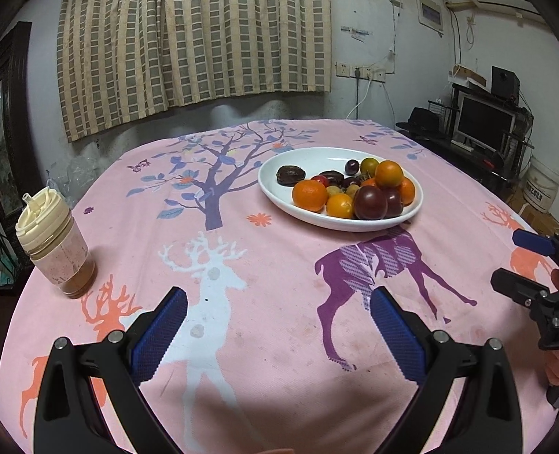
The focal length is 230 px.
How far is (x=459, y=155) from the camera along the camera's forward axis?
803 mm

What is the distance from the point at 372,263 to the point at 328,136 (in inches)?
18.39

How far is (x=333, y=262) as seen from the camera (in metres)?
0.23

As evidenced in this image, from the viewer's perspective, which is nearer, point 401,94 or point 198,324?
point 198,324

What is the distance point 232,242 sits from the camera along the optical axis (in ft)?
0.85

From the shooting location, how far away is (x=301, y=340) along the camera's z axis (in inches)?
6.57

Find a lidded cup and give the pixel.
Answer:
[55,244]

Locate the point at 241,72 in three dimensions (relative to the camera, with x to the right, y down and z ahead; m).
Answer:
(-0.170, -0.699, 0.840)

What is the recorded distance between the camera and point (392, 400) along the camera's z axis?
0.11m

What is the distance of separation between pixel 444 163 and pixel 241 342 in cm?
56.7

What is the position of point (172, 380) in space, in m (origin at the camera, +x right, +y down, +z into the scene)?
(-0.084, 0.121, 0.132)

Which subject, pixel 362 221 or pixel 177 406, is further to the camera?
pixel 362 221

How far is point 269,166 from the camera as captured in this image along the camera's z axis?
36.6 centimetres

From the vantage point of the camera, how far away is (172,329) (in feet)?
0.29

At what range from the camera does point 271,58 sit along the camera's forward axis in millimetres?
872

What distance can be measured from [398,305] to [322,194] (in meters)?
0.21

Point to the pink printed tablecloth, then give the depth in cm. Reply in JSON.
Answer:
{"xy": [281, 272], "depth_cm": 22.5}

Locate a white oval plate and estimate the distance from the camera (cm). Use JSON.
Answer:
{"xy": [274, 168], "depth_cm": 37.3}

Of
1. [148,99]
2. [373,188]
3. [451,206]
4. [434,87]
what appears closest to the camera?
[373,188]

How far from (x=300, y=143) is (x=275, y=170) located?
0.20 meters
